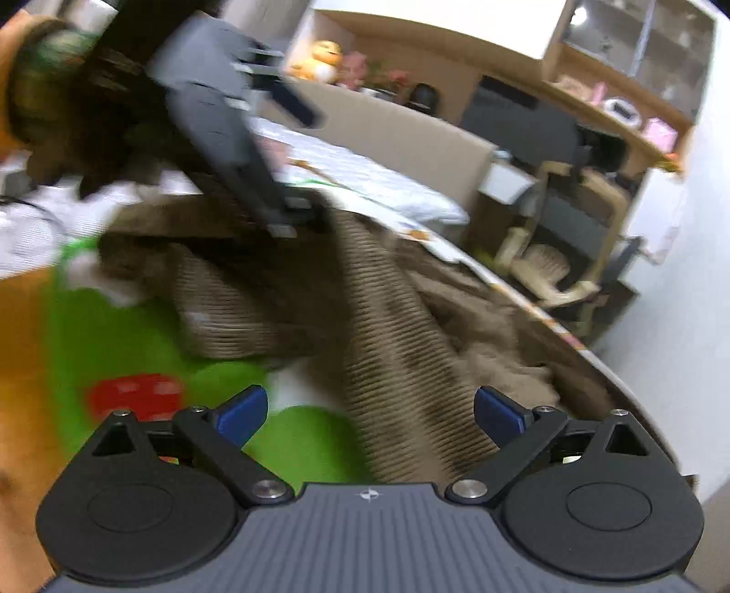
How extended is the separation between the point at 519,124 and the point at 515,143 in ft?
0.42

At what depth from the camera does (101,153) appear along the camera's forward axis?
0.12 m

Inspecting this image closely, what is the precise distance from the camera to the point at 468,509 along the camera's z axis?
0.05 m

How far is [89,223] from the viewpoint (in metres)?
0.26

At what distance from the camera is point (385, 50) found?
1.89 meters

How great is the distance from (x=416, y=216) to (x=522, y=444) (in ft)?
3.04

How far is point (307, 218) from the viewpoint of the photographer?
16.7cm

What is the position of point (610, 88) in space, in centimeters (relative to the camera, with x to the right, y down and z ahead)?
(142.3, -132.0, 132.3)

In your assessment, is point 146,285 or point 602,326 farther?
point 602,326

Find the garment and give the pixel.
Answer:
(388,347)

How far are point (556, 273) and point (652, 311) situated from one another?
47.0 centimetres

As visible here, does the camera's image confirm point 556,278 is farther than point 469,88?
No

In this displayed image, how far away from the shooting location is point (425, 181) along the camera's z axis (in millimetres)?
1508

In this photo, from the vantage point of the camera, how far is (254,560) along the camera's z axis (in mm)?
36

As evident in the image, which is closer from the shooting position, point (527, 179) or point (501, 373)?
point (501, 373)

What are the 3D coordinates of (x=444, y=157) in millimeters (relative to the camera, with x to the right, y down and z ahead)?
(341, -708, 1443)

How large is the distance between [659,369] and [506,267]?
75.7 centimetres

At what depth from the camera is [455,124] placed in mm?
1839
